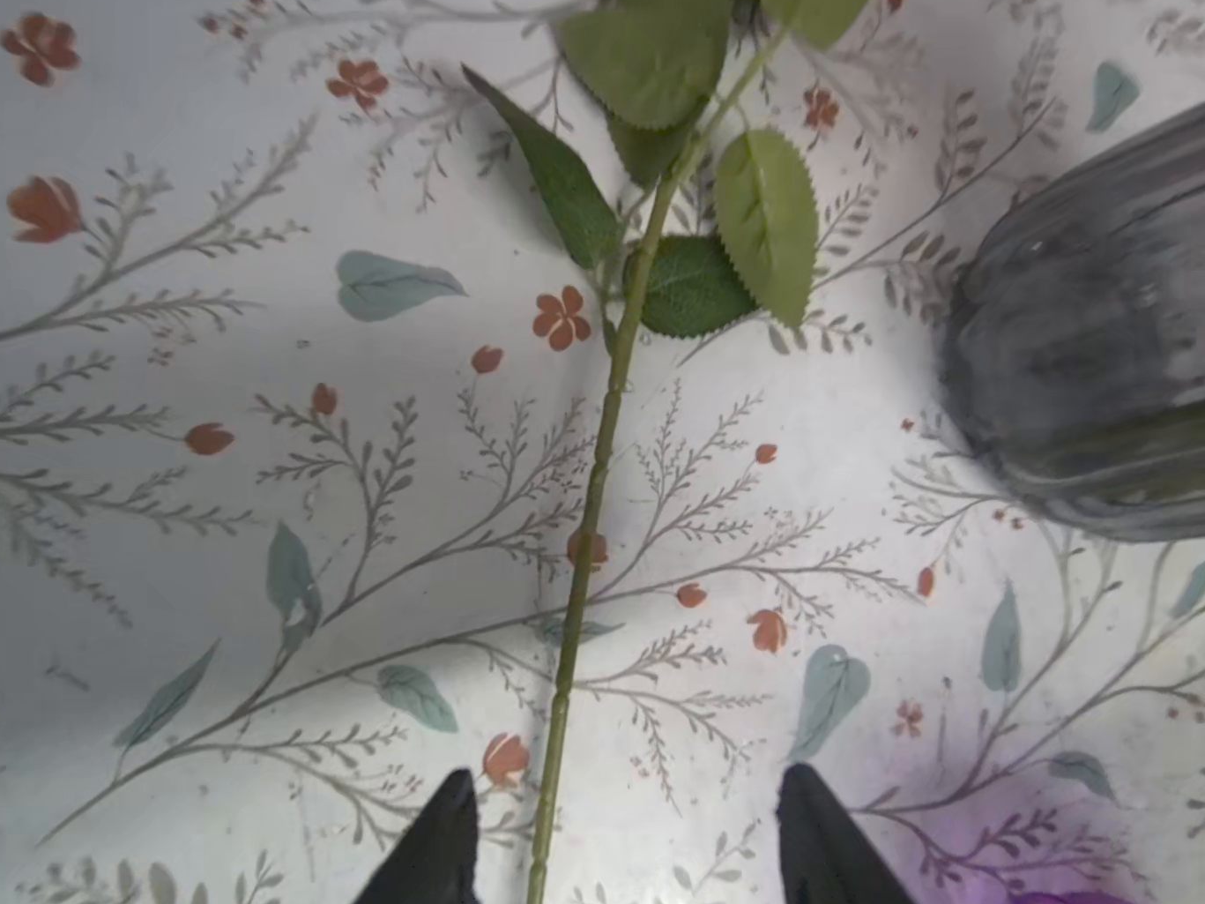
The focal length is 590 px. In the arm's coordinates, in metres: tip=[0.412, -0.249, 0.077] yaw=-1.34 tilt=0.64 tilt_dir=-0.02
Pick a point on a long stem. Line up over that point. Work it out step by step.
Long stem: pixel (670, 183)
Going straight down, the gripper lands at: (579, 708)
Offset right in the picture ≈ 0.021 m
Offset up in the picture ≈ 0.130 m
Picture right, in the arm's axes = (cos(yaw), sin(yaw)) = (cos(-1.34), sin(-1.34)) = (0.229, -0.973)
Picture up, in the arm's axes = (-sin(yaw), cos(yaw)) = (0.973, 0.229)
Move = offset right × picture right + offset up × picture up = 0.021 × (0.229, -0.973) + 0.130 × (0.973, 0.229) = (0.131, 0.009) m
Goal = tip + move = (0.412, -0.249) + (0.131, 0.009) = (0.543, -0.240) m
Distance to move = √(0.131² + 0.009²) = 0.131 m
Lined up before moving (within 0.02 m)? 0.131 ≥ 0.02, so no
